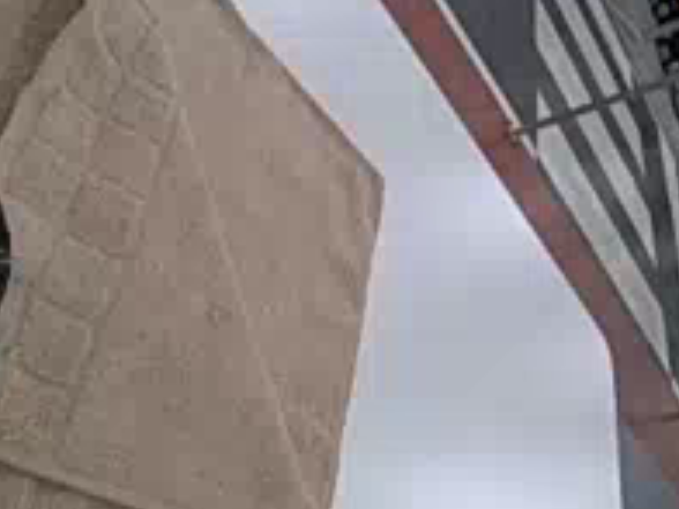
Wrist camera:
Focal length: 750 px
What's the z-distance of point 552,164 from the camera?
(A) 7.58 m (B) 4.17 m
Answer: (B) 4.17 m
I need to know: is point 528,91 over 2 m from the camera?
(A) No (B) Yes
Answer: (B) Yes
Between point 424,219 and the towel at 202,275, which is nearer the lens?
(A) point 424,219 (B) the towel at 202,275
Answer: (B) the towel at 202,275
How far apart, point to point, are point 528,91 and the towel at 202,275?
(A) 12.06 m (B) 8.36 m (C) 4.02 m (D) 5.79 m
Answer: (C) 4.02 m
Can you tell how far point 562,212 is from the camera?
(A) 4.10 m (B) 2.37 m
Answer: (A) 4.10 m
